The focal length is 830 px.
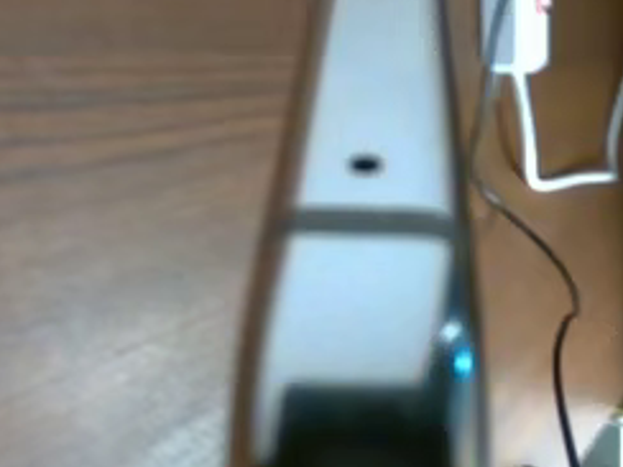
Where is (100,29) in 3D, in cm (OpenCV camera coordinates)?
(-7.2, -7.0, 28.9)

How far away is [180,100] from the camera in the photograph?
12.66 inches

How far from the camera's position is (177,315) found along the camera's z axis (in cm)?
33.1

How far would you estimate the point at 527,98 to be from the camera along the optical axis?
562mm

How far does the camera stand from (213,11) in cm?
33.1

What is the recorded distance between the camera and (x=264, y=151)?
0.363 metres

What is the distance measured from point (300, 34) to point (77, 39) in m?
0.122

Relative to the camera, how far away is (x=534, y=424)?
66.8 centimetres

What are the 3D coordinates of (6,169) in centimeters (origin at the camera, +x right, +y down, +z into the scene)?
(-9.4, -2.0, 26.6)

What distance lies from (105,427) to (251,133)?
131 millimetres

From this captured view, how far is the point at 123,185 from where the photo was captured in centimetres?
30.4

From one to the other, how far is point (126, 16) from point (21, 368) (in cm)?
12.5

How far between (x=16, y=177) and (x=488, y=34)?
0.353m

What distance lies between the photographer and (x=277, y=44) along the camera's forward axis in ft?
1.199

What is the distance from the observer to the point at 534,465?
2.212ft

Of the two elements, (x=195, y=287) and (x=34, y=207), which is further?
(x=195, y=287)

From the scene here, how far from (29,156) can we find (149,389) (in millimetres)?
101

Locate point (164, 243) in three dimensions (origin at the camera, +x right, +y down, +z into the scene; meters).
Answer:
(-0.055, 0.003, 0.322)

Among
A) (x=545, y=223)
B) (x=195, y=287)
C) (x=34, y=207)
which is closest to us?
(x=34, y=207)

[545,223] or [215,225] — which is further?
[545,223]

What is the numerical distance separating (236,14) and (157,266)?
4.28 inches

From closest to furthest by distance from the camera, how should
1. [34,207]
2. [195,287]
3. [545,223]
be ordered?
1. [34,207]
2. [195,287]
3. [545,223]
